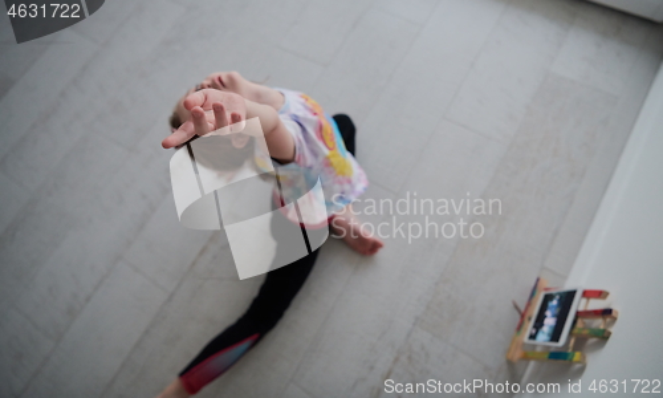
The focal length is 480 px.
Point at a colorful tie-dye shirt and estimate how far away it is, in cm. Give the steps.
Pixel: (317, 155)
Edge pixels: (289, 90), (340, 210)
Size in the image = √((340 - 289)² + (210 - 90)²) = 130 px
Physical size ≈ 30.9 cm
Distance from the camera = focal length × physical size / size in the image = 480 × 30.9 / 130 = 114.1 cm
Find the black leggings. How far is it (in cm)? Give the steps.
Pixel: (259, 308)
Edge pixels: (192, 393), (354, 128)
Size in the image = √((354 - 192)² + (393 - 128)²) = 311 px
Physical size ≈ 80.3 cm
Distance from the camera = focal length × physical size / size in the image = 480 × 80.3 / 311 = 123.9 cm
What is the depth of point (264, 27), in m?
1.608
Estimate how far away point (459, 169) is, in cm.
139.6
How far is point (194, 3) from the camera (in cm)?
166.8
